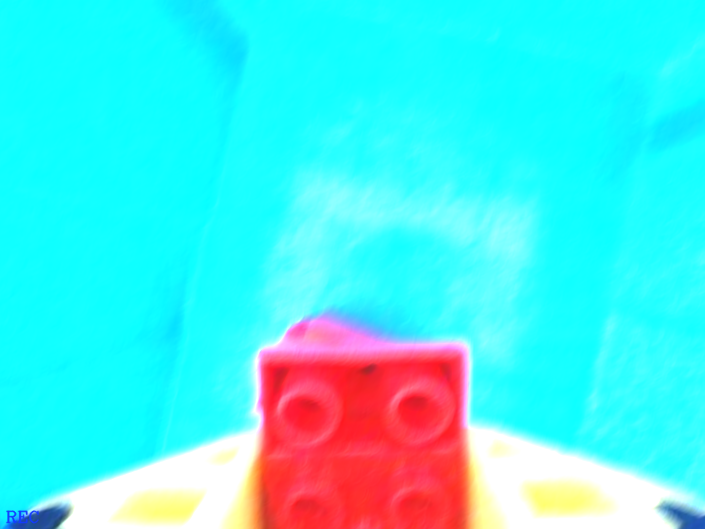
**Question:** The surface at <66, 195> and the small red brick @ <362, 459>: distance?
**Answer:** approx. 2.8 inches

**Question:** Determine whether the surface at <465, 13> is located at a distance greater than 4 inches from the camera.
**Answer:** yes

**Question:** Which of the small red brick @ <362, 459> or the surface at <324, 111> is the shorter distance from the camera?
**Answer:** the small red brick @ <362, 459>

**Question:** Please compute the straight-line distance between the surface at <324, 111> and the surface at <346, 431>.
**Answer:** approx. 4.2 inches

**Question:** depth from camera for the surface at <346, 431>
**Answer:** approx. 3.1 inches

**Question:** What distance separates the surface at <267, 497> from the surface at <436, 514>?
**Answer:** approx. 1.0 inches

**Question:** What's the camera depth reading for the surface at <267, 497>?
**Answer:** approx. 3.1 inches

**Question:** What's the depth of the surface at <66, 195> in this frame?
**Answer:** approx. 3.7 inches

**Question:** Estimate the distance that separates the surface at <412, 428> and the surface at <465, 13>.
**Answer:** approx. 4.7 inches

